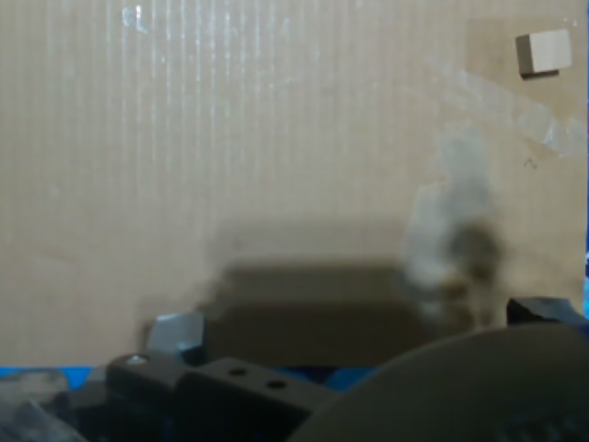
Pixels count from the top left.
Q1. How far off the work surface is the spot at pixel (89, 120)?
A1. 0.0 centimeters

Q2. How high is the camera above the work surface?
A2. 42.2 centimeters

